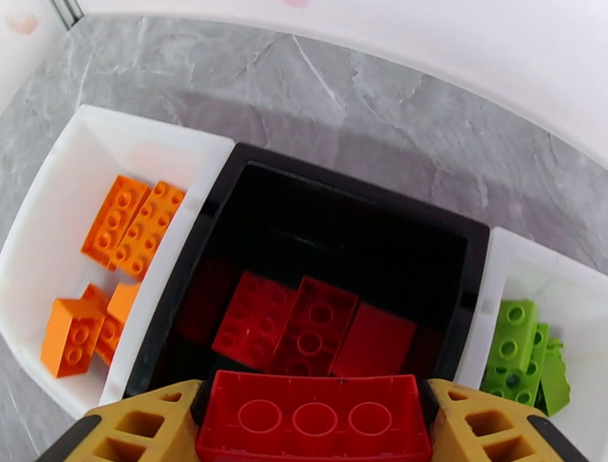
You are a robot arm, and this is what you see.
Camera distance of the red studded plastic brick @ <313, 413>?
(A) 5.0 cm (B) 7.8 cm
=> B
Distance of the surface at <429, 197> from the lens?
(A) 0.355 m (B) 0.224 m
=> B
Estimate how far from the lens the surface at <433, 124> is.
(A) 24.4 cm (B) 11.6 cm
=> A
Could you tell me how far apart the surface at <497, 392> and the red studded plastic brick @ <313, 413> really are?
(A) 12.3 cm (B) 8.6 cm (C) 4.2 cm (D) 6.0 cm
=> A
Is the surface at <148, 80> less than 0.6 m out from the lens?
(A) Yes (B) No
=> A
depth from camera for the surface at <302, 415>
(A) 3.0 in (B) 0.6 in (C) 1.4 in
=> A
